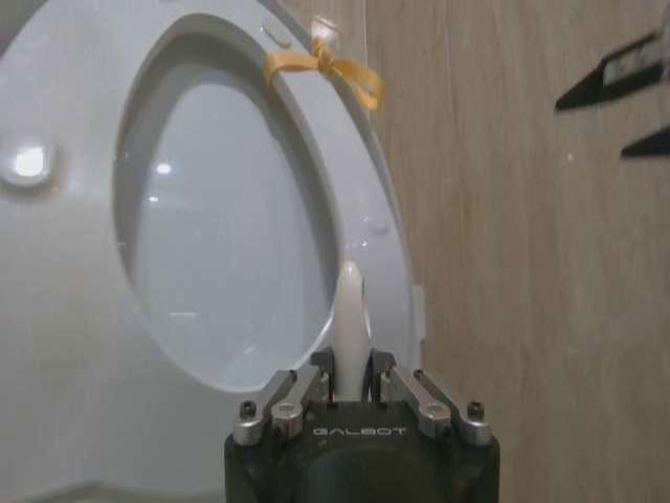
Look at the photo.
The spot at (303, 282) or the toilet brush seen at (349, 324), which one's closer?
The toilet brush seen at (349, 324)
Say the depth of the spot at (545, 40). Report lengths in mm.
About 591 millimetres
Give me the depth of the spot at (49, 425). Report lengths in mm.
About 186 millimetres
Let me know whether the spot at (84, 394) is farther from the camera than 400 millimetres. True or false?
False
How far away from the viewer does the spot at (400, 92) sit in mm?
About 889 millimetres
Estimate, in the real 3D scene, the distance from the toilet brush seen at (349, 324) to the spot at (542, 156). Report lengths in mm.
About 556 millimetres
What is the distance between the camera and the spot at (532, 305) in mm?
About 589 millimetres
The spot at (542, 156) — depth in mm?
About 586 millimetres
